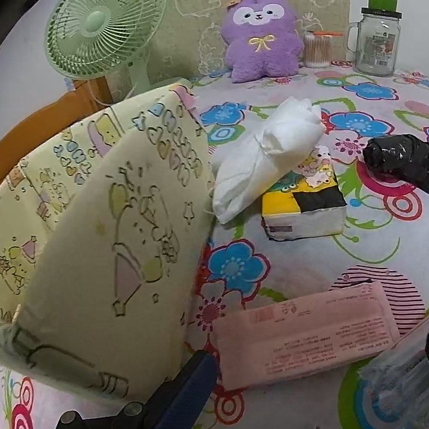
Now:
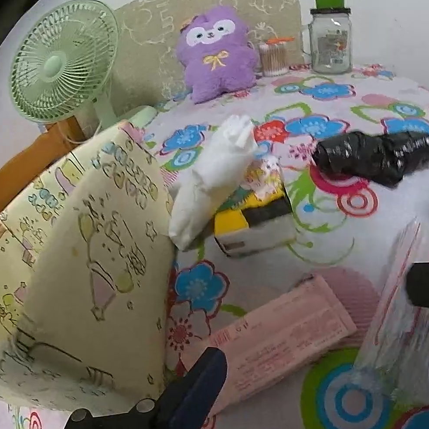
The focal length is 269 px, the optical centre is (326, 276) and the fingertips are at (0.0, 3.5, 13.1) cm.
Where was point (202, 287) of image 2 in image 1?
[239, 266]
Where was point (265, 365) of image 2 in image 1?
[303, 355]
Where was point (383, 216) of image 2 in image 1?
[426, 222]
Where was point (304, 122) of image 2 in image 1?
[348, 117]
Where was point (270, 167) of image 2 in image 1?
[321, 156]
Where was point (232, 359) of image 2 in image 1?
[269, 340]
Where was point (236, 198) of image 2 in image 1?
[287, 181]
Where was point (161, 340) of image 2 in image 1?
[184, 327]
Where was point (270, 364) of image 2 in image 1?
[309, 355]
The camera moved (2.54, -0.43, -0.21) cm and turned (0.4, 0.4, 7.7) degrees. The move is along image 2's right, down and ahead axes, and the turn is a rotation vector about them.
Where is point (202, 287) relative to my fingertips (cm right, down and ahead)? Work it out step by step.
Same point in image 1: (239, 266)
Lens distortion: too large to triangulate
Estimated depth: about 15.9 cm
Right of the camera: about -7.9 cm
Down from the camera: about 0.7 cm
Offset = (right, down, depth) - fingertips = (-7.9, 0.7, 15.9) - (0.0, 3.5, 13.1) = (-7.9, -2.8, 2.8) cm
If I closed now, would that point be between the fingertips? no
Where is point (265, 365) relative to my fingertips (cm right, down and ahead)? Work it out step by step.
Same point in image 1: (303, 355)
Lens distortion: too large to triangulate
Estimated depth: about 12.6 cm
Right of the camera: about -3.0 cm
Down from the camera: about 4.4 cm
Offset = (right, down, depth) - fingertips = (-3.0, 4.4, 12.6) - (0.0, 3.5, 13.1) = (-3.0, 0.9, -0.5) cm
If I closed now, would that point be between the fingertips? maybe
